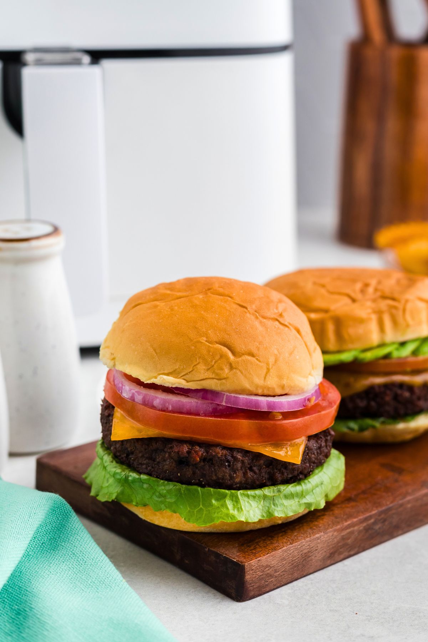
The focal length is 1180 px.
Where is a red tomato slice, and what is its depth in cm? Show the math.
Location: (235, 422)
Edge pixels: (106, 397), (333, 420)
Size in pixels = sqrt((333 - 106)^2 + (420 - 397)^2) = 228 px
Actual size ≈ 9.7 cm
Depth = focal length * actual size / size in pixels = 1180 * 9.7 / 228 = 50.2 cm
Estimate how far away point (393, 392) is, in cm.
59.7
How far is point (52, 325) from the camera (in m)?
0.596
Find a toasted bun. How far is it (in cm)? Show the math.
Location: (215, 338)
Edge pixels: (111, 329), (319, 350)
Size in pixels = sqrt((319 - 111)^2 + (350 - 329)^2) = 209 px
Actual size ≈ 9.0 cm
Depth = focal length * actual size / size in pixels = 1180 * 9.0 / 209 = 50.8 cm
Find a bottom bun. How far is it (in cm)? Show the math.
Location: (212, 528)
Edge pixels: (123, 505), (306, 511)
Size in pixels = sqrt((306 - 123)^2 + (511 - 505)^2) = 183 px
Actual size ≈ 7.9 cm
Depth = focal length * actual size / size in pixels = 1180 * 7.9 / 183 = 50.9 cm
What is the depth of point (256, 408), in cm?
49.9
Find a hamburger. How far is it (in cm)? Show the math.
Location: (215, 410)
Edge pixels: (167, 283), (258, 528)
Size in pixels = sqrt((258 - 167)^2 + (528 - 283)^2) = 261 px
Actual size ≈ 11.2 cm
Depth = focal length * actual size / size in pixels = 1180 * 11.2 / 261 = 50.6 cm
